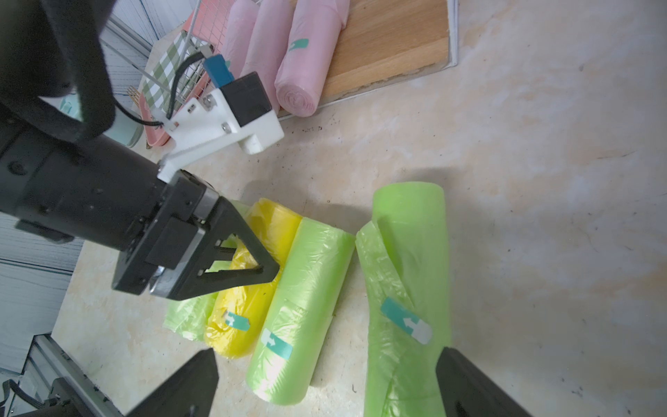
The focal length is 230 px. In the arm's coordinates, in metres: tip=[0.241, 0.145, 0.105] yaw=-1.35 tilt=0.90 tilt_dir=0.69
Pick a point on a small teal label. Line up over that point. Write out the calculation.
Small teal label: pixel (279, 346)
Where the gripper would land: (373, 338)
Gap right in the image ≈ -0.071 m
Gap up in the image ≈ -0.010 m
Image right, in the arm's axes = (cos(yaw), sin(yaw)) = (cos(-1.35), sin(-1.35)) = (0.219, -0.976)
Image up, in the arm's axes = (-sin(yaw), cos(yaw)) = (0.976, 0.219)
Move = gap right · image right + gap up · image up = -0.071 · (0.219, -0.976) + (-0.010) · (0.976, 0.219) = (-0.025, 0.067) m
Goal = tip + move = (0.241, 0.145) + (-0.025, 0.067) = (0.216, 0.212) m
Distance to move = √((-0.025)² + 0.067²) = 0.072 m
Lined up already (within 0.02 m)? 0.072 ≥ 0.02, so no
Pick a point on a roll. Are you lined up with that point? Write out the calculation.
Roll: pixel (320, 16)
Where the gripper would land: (373, 338)
Gap right in the image ≈ -0.036 m
Gap up in the image ≈ 0.262 m
Image right, in the arm's axes = (cos(yaw), sin(yaw)) = (cos(-1.35), sin(-1.35)) = (0.219, -0.976)
Image up, in the arm's axes = (-sin(yaw), cos(yaw)) = (0.976, 0.219)
Move = gap right · image right + gap up · image up = -0.036 · (0.219, -0.976) + 0.262 · (0.976, 0.219) = (0.248, 0.093) m
Goal = tip + move = (0.241, 0.145) + (0.248, 0.093) = (0.489, 0.238) m
Distance to move = √(0.248² + 0.093²) = 0.265 m
Lined up (within 0.02 m)? 0.265 ≥ 0.02, so no
